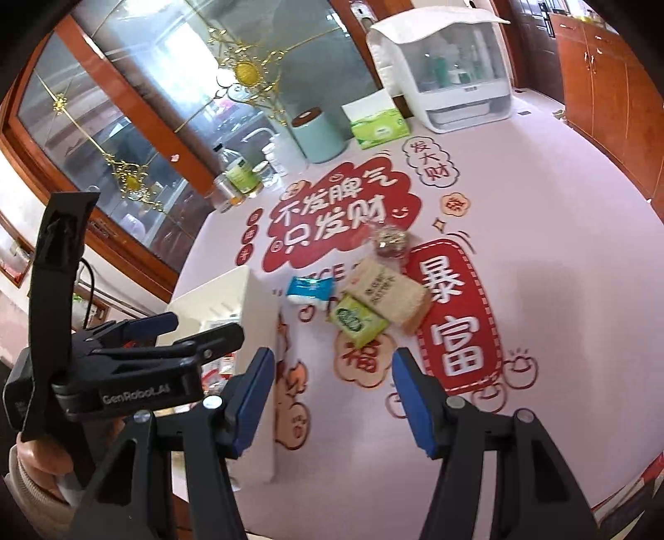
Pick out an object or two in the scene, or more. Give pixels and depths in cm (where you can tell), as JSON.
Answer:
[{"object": "green packet", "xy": [357, 320], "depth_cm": 31.0}, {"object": "tan cracker pack", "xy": [390, 295], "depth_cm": 31.1}, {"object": "blue sweet", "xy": [311, 291], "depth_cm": 37.0}, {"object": "clear-wrapped bar", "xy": [390, 243]}]

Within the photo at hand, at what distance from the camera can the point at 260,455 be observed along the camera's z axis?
246mm

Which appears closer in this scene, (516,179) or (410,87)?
(516,179)

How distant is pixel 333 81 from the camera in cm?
52.7

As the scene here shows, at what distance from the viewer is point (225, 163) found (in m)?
0.629

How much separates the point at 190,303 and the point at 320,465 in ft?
1.204

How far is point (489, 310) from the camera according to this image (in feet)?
0.827

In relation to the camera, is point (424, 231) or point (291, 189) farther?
point (291, 189)

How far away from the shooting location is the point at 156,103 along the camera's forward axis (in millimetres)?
487

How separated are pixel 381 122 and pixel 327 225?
0.301 meters

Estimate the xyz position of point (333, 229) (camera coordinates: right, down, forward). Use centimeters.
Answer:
(0.1, -10.2, 45.1)

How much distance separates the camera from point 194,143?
63.6cm

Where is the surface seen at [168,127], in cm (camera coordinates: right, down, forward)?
(-51.4, -49.5, 55.4)

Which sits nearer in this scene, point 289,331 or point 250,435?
point 250,435

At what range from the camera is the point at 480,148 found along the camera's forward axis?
39.0cm

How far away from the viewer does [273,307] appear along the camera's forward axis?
386 mm

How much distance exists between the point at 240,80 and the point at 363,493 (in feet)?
2.893

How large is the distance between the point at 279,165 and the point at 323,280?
458 mm
